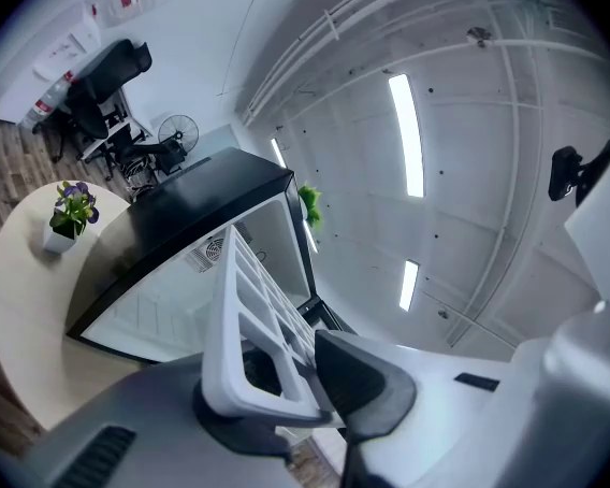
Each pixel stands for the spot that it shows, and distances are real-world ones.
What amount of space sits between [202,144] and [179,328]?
4.77 m

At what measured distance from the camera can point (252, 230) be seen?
1.585ft

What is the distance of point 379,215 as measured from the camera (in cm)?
323.2

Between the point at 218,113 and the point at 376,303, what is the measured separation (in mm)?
6801

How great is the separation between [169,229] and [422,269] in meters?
3.73

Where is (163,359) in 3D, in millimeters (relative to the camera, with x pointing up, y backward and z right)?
(-290, -269, -360)

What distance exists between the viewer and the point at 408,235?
283.8cm

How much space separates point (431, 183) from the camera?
200.9 cm

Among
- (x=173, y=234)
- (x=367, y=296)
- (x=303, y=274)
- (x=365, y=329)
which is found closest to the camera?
(x=173, y=234)

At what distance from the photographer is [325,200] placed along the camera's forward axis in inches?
177.60

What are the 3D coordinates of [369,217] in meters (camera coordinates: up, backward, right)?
(0.601, -3.500, 1.457)

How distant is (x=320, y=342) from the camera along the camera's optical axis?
0.09 meters

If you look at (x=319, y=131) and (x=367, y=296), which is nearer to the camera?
(x=319, y=131)

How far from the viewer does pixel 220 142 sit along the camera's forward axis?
12.092 ft

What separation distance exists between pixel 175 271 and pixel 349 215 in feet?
13.24

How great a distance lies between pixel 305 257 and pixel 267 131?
5240 mm

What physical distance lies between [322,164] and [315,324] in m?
4.04

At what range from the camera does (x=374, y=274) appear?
423.1 cm

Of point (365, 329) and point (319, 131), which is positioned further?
point (365, 329)

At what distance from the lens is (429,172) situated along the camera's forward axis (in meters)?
1.95

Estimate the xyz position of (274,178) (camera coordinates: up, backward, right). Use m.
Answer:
(0.087, -0.206, -0.040)

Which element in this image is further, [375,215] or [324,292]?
[324,292]

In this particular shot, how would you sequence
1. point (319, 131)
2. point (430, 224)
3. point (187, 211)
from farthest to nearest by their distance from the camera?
point (319, 131), point (430, 224), point (187, 211)
